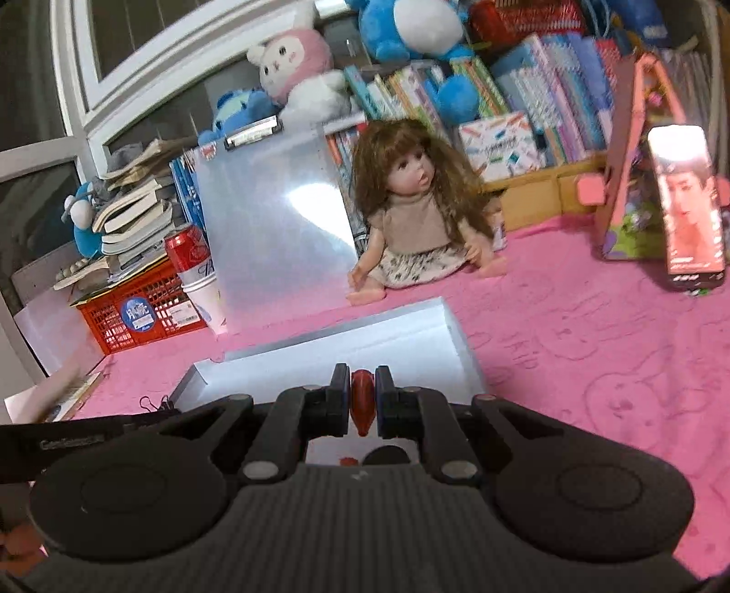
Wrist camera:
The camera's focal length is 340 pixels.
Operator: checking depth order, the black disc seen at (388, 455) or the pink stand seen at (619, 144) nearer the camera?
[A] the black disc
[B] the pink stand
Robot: A
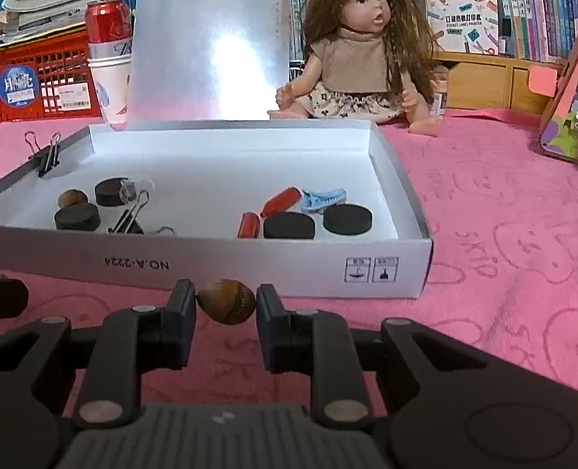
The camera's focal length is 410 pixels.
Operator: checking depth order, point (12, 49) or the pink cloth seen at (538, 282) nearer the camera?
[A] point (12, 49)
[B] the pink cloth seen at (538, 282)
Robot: B
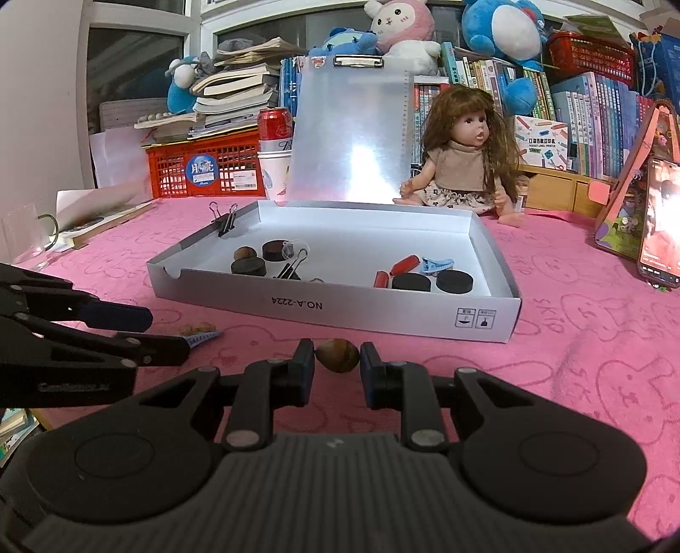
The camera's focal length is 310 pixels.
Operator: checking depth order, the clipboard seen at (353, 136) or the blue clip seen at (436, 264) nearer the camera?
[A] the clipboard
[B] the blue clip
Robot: B
